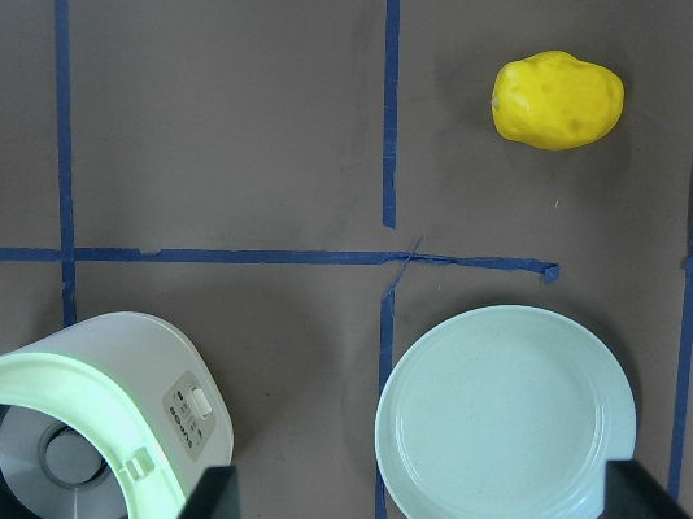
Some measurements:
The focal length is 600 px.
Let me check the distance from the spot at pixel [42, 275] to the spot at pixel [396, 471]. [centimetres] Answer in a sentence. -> The estimated distance from the spot at pixel [396, 471] to the spot at pixel [42, 275] is 30.9 centimetres.
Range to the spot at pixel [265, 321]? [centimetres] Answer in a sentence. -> From the viewpoint of this photo, the spot at pixel [265, 321] is 46.7 centimetres away.
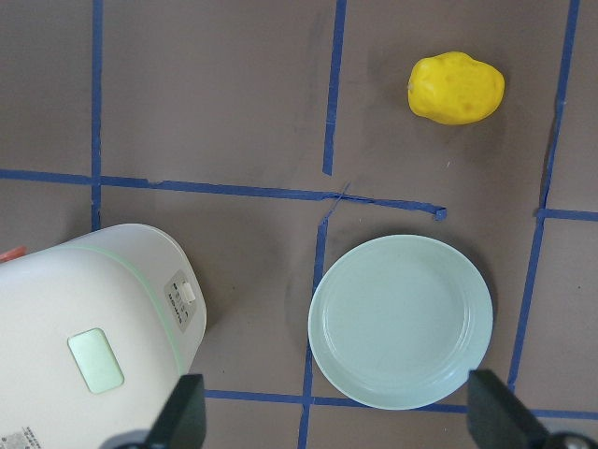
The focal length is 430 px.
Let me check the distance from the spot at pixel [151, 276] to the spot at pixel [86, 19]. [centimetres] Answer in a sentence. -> The estimated distance from the spot at pixel [86, 19] to the spot at pixel [151, 276] is 27.9 centimetres.
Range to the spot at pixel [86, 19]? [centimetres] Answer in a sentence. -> From the viewpoint of this photo, the spot at pixel [86, 19] is 42.9 centimetres away.
